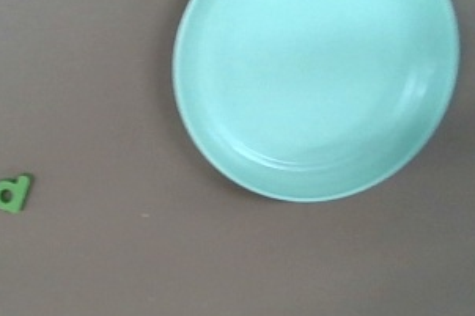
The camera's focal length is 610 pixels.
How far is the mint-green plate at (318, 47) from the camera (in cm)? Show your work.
Actual size ~ 19.9 cm
Opposite edges: (173, 59), (458, 59)
Size in the image = 458 - 173 = 285 px
Distance = focal length * actual size / size in the image = 610 * 19.9 / 285 = 42.6 cm
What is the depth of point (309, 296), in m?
0.51
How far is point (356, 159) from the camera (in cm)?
45.9
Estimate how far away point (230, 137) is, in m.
0.45
